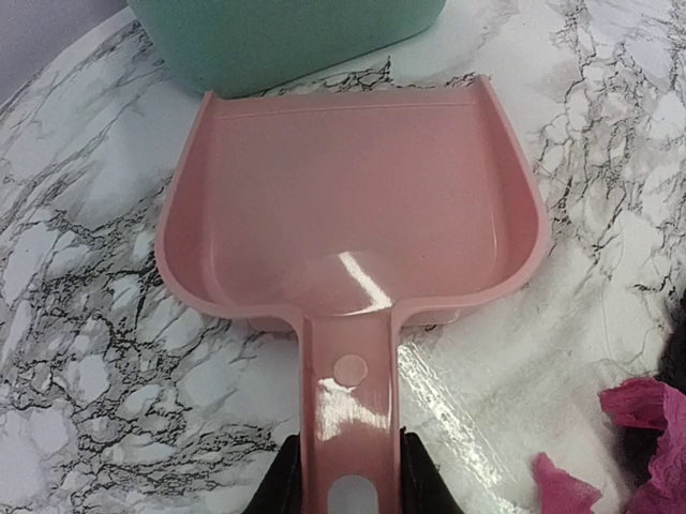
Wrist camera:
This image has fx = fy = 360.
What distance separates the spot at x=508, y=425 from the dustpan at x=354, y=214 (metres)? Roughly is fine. 0.10 m
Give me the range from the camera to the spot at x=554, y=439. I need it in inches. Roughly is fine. 4 in
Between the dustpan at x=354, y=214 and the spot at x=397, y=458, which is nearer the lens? the spot at x=397, y=458
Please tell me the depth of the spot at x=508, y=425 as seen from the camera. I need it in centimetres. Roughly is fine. 12 cm
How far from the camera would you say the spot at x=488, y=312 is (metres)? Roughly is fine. 0.13 m
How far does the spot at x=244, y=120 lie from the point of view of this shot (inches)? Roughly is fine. 7 in
